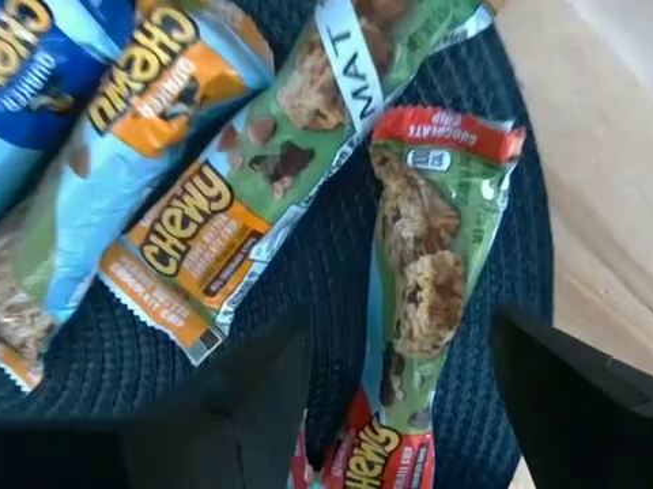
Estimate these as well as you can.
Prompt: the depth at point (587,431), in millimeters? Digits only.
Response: 64

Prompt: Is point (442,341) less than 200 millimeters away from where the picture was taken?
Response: yes

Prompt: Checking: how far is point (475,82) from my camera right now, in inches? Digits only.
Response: 4.9

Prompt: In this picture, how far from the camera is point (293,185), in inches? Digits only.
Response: 4.6

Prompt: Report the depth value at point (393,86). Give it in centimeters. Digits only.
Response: 11.0

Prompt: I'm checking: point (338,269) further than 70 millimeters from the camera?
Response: yes

